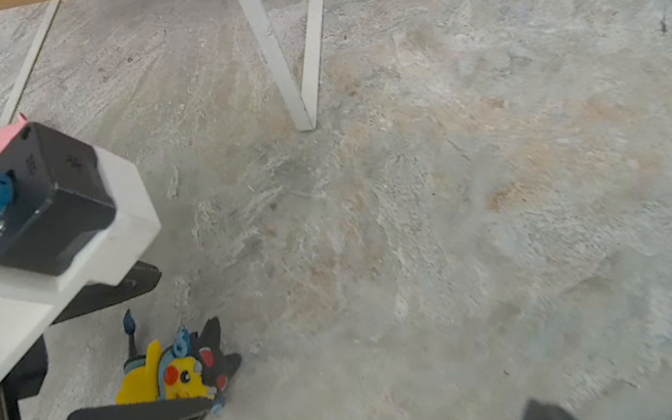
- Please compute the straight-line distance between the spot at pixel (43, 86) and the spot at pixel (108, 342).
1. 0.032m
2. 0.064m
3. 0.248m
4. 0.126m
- 3
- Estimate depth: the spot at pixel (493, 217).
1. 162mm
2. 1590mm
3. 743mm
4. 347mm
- 4
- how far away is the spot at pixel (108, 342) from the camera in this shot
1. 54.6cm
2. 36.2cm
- 2
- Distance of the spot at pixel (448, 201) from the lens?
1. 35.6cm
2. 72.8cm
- 1
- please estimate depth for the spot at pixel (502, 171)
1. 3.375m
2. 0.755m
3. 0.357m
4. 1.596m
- 3
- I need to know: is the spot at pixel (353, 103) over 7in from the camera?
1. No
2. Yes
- 2
